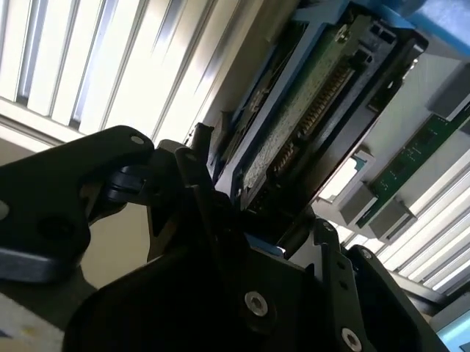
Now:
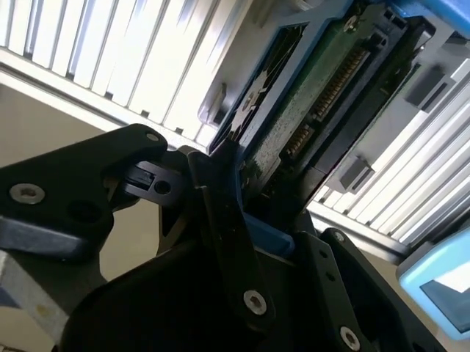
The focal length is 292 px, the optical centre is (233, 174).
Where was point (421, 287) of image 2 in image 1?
[460, 346]
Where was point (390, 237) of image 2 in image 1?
[422, 284]
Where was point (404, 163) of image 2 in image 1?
[444, 205]
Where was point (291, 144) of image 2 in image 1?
moved
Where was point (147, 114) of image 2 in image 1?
hidden
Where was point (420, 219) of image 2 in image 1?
[459, 266]
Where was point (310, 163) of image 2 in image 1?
moved
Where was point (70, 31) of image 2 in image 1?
[16, 55]
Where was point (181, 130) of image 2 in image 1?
hidden
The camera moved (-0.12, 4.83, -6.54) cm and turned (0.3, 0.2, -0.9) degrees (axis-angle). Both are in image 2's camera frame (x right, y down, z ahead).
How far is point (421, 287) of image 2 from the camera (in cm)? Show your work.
Same point in image 1: (460, 346)
Lens distortion: small
Without the rotation = (460, 346) rotated by (-0.3, -0.2, 0.9) degrees = (456, 351)
Parallax in y = 351 - 287 = 64 px
Pixels from centre = 351 - 174 = 177 px
Depth = (focal length * move down - pixels from centre * move ahead) / parallax = (292 * 4.83 - 177 * (-6.54)) / 64 = (1410.36 - (-1157.58)) / 64 = 2567.94 / 64 = 40.1 cm
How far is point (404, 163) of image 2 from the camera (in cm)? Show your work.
Same point in image 1: (444, 205)
Lens distortion: small
Without the rotation = (444, 205) rotated by (-0.3, -0.2, 0.9) degrees = (442, 210)
Parallax in y = 210 - 163 = 47 px
Pixels from centre = 210 - 174 = 36 px
Depth = (focal length * move down - pixels from centre * move ahead) / parallax = (292 * 4.83 - 36 * (-6.54)) / 47 = (1410.36 - (-235.44)) / 47 = 1645.8 / 47 = 35.0 cm
